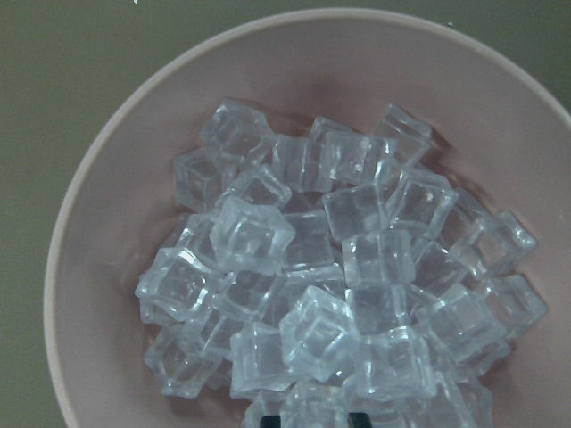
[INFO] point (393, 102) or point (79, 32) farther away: Point (79, 32)
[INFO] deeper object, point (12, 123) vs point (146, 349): Point (12, 123)
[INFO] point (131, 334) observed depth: 20.9 cm
